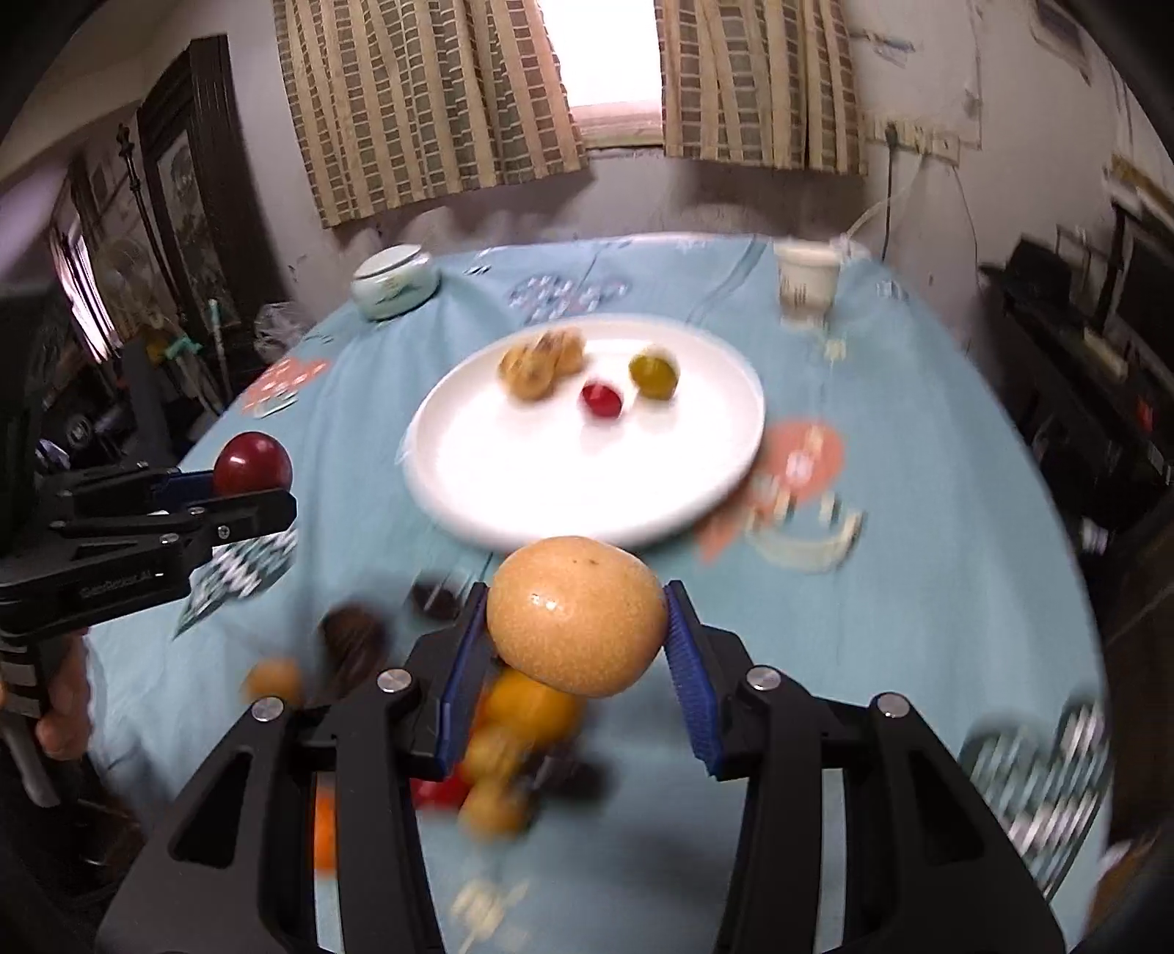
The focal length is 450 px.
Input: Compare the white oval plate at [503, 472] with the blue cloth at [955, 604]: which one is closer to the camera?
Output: The blue cloth
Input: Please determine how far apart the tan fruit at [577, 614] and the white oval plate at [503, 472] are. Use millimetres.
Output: Approx. 226 millimetres
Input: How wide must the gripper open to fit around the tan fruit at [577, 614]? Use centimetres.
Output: Approx. 4.4 centimetres
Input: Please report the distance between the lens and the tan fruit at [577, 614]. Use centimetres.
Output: Approx. 9.8 centimetres
